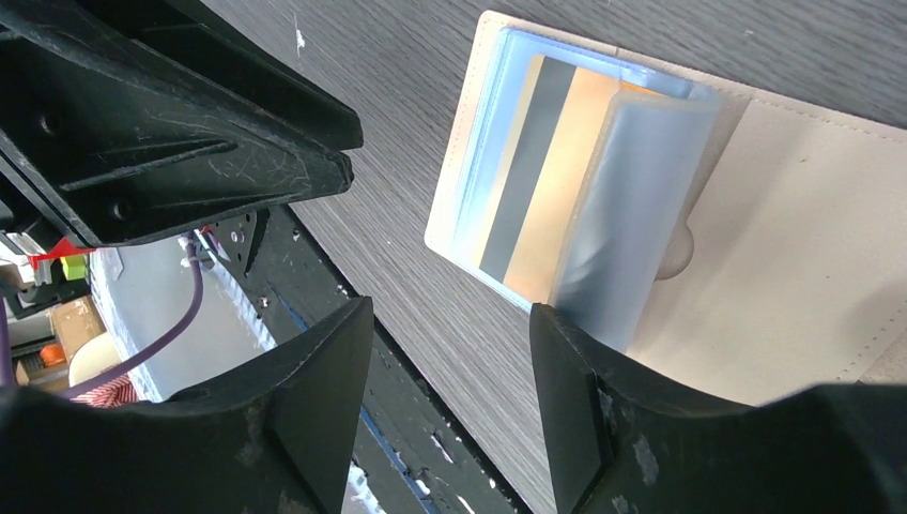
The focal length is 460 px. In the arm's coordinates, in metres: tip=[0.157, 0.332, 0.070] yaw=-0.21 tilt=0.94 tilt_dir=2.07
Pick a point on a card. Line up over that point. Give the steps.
Card: at (540, 182)
Going straight down, the gripper lands at: (523, 283)
Gap right in the image ~ 0.004 m
Gap up in the image ~ 0.039 m
Image right, in the arm's axes = (cos(yaw), sin(yaw)) = (cos(-0.21), sin(-0.21)) = (0.978, -0.208)
Image up, in the arm's axes = (-sin(yaw), cos(yaw)) = (0.208, 0.978)
Move = gap right * image right + gap up * image up = 0.004 * (0.978, -0.208) + 0.039 * (0.208, 0.978) = (0.012, 0.037) m
Goal = tip + move = (0.157, 0.332) + (0.012, 0.037) = (0.169, 0.369) m
Length of the move = sqrt(0.012**2 + 0.037**2) = 0.039 m
Lined up already (within 0.02 m)? 0.039 >= 0.02, so no
